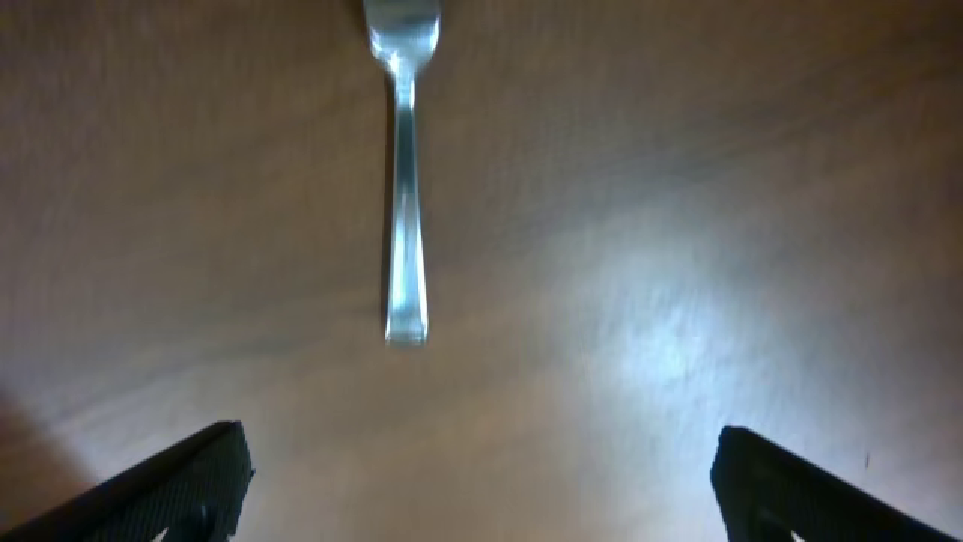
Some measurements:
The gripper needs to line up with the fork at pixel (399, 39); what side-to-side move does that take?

Roughly 30 millimeters left for the fork at pixel (399, 39).

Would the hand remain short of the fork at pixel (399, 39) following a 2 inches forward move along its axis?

yes

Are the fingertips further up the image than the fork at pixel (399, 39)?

No.

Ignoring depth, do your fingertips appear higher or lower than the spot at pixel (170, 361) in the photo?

The fingertips are lower in the photo.

